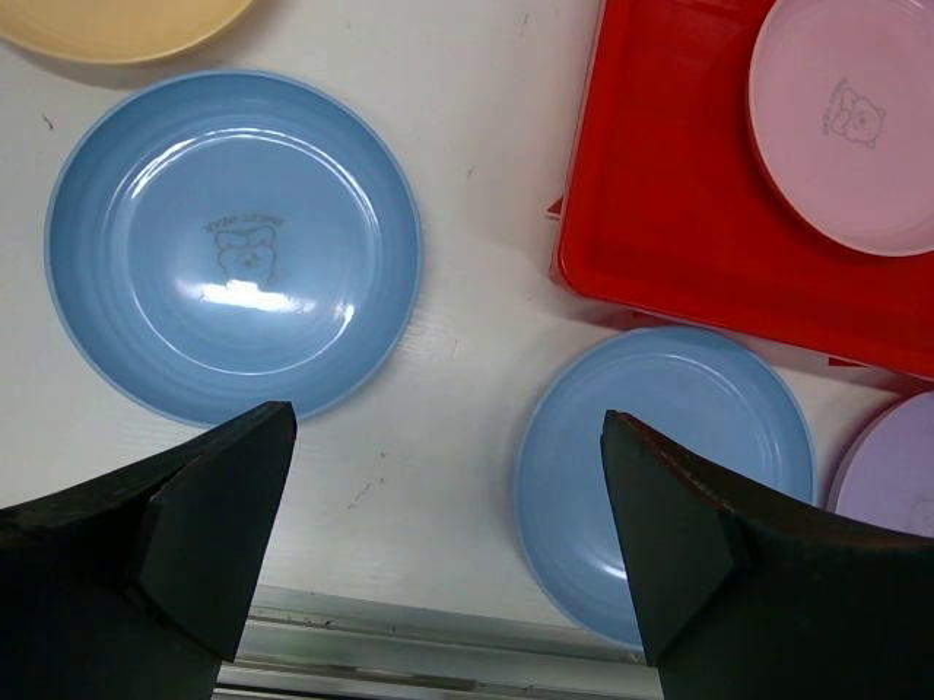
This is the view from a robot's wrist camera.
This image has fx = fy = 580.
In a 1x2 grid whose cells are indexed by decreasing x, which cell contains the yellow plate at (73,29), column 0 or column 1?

column 1

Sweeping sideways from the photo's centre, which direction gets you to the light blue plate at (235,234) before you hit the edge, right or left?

left

